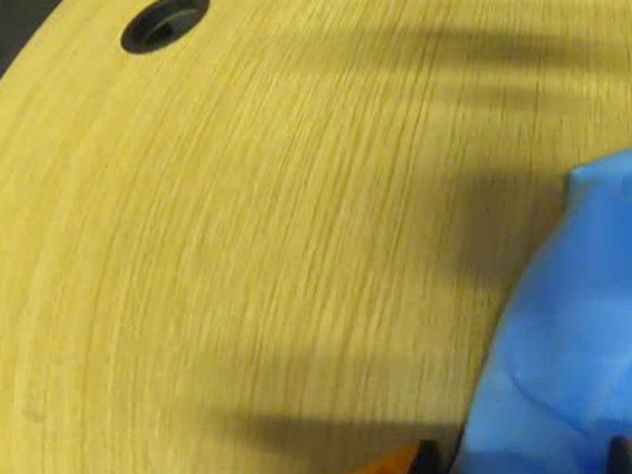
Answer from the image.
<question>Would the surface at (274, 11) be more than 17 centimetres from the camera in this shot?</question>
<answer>yes</answer>
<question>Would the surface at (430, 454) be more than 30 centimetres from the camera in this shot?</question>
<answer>no</answer>
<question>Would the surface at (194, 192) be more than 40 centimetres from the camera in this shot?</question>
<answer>no</answer>
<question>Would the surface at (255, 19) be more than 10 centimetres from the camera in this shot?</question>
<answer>yes</answer>
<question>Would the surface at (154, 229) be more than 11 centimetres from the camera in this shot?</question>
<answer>yes</answer>
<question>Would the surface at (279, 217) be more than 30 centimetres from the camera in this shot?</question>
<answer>no</answer>
